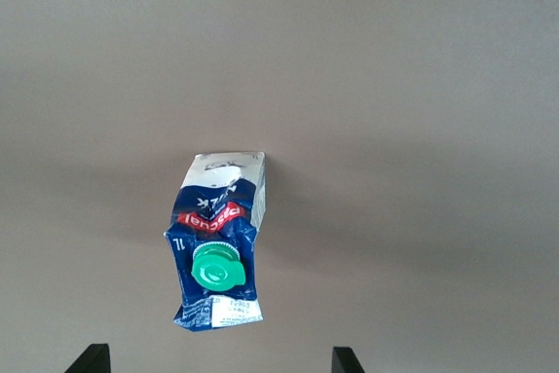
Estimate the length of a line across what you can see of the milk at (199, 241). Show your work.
Physical span ≈ 5.6 cm
Edge pixels: (167, 241), (254, 241)
Span in the image = 254 - 167 = 87 px
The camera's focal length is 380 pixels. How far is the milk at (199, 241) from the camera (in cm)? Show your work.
Distance = focal length × physical span / span in the image = 380 × 5.6 / 87 = 24.5 cm
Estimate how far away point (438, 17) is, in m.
0.343
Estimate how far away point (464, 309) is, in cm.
47.3
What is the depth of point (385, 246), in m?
0.444
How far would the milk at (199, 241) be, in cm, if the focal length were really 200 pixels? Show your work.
Distance = focal length × physical span / span in the image = 200 × 5.6 / 87 = 12.9 cm
